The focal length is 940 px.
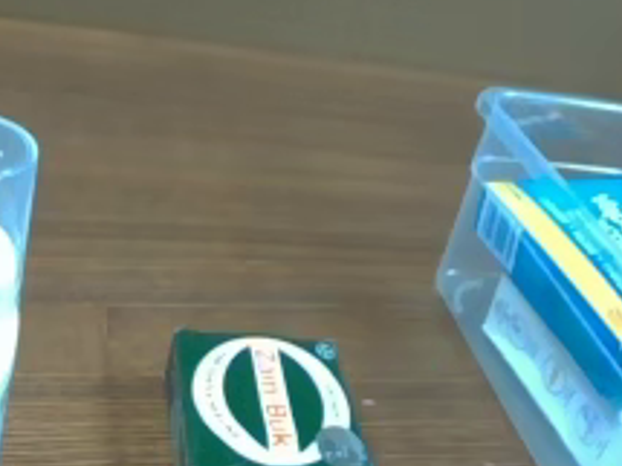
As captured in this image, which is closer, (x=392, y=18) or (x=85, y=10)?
(x=85, y=10)

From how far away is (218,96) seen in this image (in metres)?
0.565

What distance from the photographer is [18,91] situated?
1.664ft

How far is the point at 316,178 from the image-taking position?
0.517 meters

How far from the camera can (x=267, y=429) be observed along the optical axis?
1.042ft

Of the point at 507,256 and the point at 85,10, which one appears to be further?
the point at 85,10

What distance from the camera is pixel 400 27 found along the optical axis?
0.657 m

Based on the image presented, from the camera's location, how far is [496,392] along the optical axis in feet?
1.337

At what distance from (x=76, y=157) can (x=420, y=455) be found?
0.225m

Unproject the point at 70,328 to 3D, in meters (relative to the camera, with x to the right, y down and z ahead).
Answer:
(-0.095, 0.037, 0.368)

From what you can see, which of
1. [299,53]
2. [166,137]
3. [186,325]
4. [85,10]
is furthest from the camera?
[299,53]

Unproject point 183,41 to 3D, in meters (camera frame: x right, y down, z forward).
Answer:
(-0.086, -0.128, 0.616)

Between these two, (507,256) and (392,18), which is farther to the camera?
(392,18)

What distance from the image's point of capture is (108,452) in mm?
324

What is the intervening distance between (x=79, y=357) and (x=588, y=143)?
0.250 meters

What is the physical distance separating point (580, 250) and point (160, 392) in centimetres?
16.9

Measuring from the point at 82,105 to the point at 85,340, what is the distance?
19.1 centimetres

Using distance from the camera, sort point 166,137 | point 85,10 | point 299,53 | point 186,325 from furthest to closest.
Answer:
point 299,53, point 85,10, point 166,137, point 186,325

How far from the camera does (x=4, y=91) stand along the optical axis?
503 millimetres

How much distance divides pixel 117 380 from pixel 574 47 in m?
0.486

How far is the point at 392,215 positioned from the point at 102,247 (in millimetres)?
164

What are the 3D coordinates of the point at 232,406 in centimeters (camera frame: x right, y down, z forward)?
(-2.7, 5.8, 32.0)

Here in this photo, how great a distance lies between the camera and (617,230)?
0.388 meters
